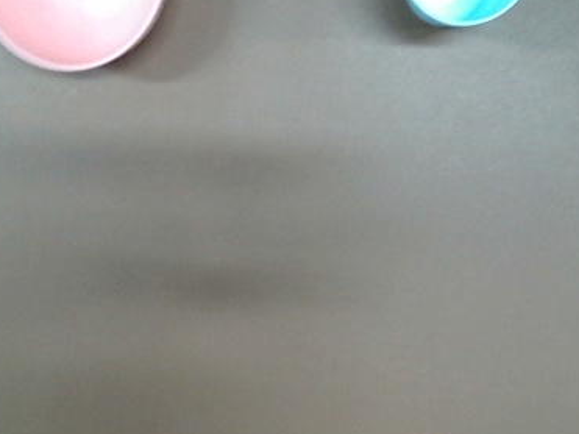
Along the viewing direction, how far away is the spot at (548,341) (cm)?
45.9 centimetres
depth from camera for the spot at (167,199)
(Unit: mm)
469 millimetres
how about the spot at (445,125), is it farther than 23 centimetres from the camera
Yes
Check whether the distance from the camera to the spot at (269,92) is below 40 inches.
Yes
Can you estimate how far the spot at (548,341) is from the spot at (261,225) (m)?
0.236 metres
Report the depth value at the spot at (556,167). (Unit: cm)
43.8 centimetres
